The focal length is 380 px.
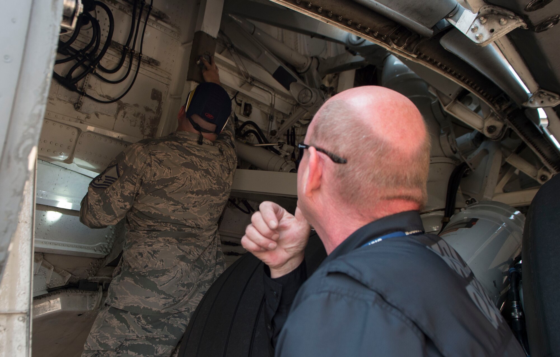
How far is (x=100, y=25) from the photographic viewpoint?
259 cm

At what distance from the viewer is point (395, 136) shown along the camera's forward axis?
32.5 inches

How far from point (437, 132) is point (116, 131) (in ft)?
8.25

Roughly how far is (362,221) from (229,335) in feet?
3.32

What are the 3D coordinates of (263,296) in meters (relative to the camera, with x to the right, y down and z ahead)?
(-0.07, 0.52, 1.68)

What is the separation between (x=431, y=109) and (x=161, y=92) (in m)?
2.17

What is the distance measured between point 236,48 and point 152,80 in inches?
31.9

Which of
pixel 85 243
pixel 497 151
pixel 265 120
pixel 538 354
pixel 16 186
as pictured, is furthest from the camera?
pixel 265 120

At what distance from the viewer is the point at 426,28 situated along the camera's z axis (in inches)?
58.9

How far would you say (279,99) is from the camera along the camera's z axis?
12.3 ft

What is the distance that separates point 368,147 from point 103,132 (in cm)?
227

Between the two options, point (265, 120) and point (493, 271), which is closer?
point (493, 271)

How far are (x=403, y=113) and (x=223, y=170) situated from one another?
5.83 feet

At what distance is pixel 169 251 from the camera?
2.21 meters

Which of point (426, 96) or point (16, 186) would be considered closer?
point (16, 186)

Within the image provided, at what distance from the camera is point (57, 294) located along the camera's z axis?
7.64 feet

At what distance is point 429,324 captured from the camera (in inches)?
25.3

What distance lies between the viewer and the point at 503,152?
3350 millimetres

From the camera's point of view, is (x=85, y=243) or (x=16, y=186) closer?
(x=16, y=186)

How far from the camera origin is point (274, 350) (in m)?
1.21

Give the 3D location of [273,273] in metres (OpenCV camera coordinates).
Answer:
(-0.02, 0.28, 1.14)

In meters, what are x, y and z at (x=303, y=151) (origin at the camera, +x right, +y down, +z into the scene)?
(0.06, -0.07, 0.98)

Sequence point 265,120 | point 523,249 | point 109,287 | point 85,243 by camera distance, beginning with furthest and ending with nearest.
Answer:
point 265,120 > point 85,243 > point 109,287 > point 523,249
